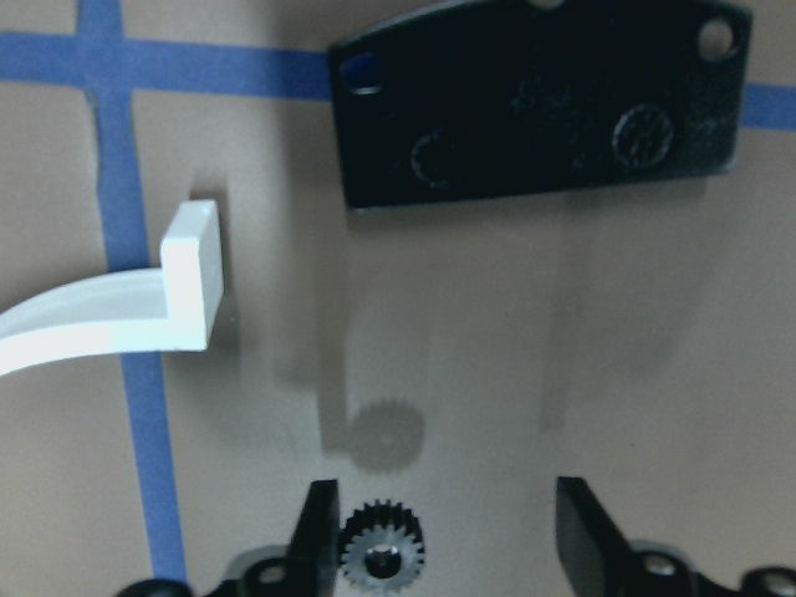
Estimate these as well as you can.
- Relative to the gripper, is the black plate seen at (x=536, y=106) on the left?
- No
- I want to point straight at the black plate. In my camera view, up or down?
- Up
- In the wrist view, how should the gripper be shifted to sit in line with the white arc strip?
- Left 7.1 cm, up 6.0 cm
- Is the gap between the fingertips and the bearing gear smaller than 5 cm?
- Yes
